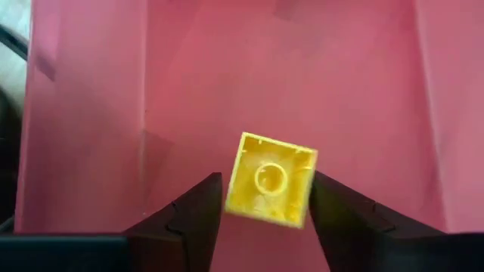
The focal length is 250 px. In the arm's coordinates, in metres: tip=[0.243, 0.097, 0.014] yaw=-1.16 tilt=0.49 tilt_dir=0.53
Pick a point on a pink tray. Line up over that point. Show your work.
Pink tray: at (343, 76)
Spot straight below the gripper: (266, 181)
Offset right in the image: about 0.046 m
Offset up in the image: about 0.061 m
Image right, in the arm's axes = (cos(yaw), sin(yaw)) = (cos(-1.16), sin(-1.16)) = (0.399, -0.917)
Image up, in the arm's axes = (-sin(yaw), cos(yaw)) = (0.917, 0.399)
Move = offset right * image right + offset up * image up = 0.046 * (0.399, -0.917) + 0.061 * (0.917, 0.399) = (0.074, -0.018) m
Target = tip + move = (0.243, 0.097) + (0.074, -0.018) = (0.317, 0.079) m
Length of the move = sqrt(0.074^2 + (-0.018)^2) = 0.076 m
Lined up to begin with (within 0.02 m)? 0.076 >= 0.02, so no
